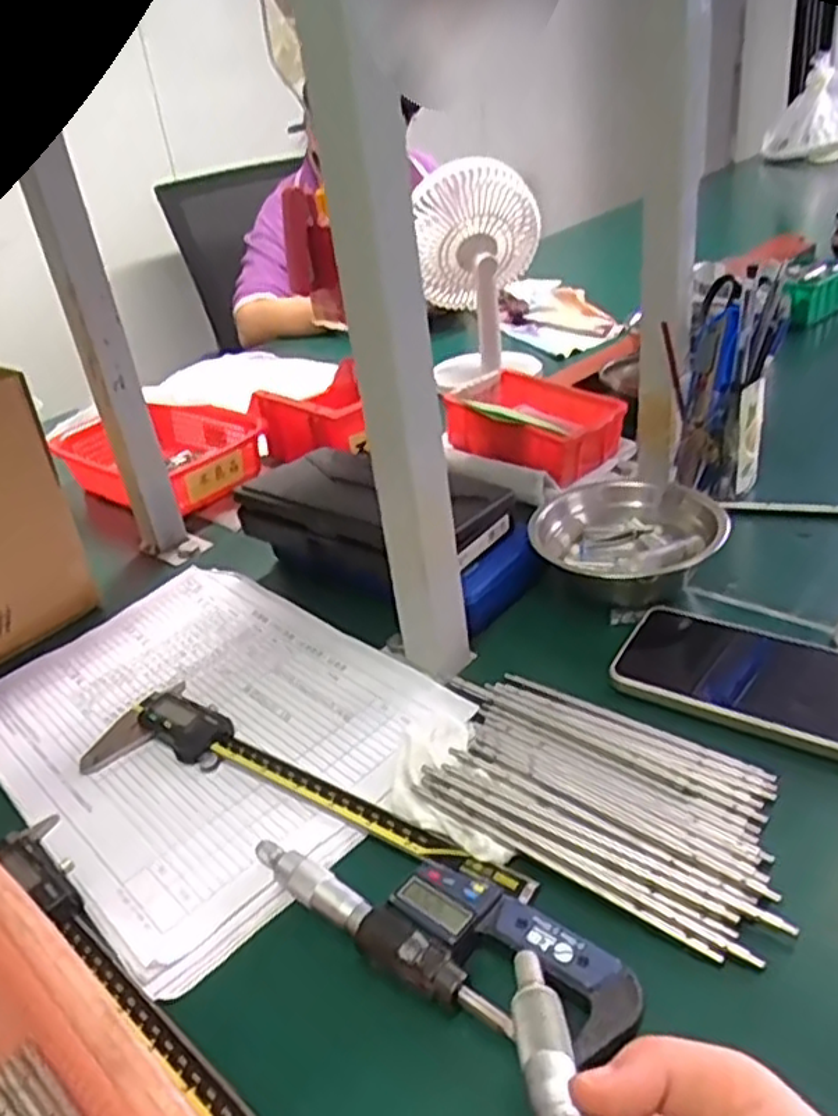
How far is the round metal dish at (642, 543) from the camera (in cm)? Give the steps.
Endpoints: (527, 538), (729, 538)
True size ≈ 14.3 cm
Size in the image = 729 − 527 = 202 px
Focal length ≈ 820 px
Distance = focal length × true size ÷ size in the image = 820 × 14.3 ÷ 202 = 58.0 cm
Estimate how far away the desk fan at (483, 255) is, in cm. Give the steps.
Endpoints: (467, 157), (496, 373)
True size ≈ 25.4 cm
Size in the image = √((496 − 467)² + (373 − 157)²) = 218 px
Distance = focal length × true size ÷ size in the image = 820 × 25.4 ÷ 218 = 95.5 cm
